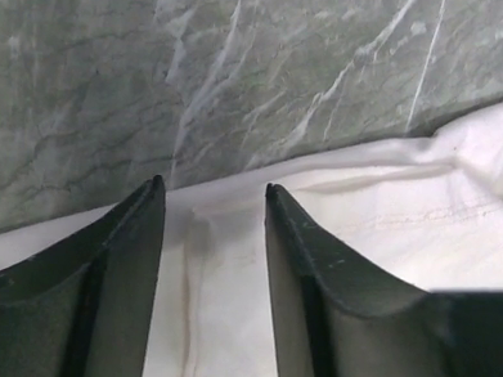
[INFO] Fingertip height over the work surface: 1.9 centimeters
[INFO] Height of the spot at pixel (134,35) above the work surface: 0.0 centimeters
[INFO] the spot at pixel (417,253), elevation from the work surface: 2.3 centimeters
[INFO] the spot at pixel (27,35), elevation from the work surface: 0.0 centimeters
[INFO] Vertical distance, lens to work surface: 13.6 centimeters
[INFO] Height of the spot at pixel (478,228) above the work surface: 3.0 centimeters
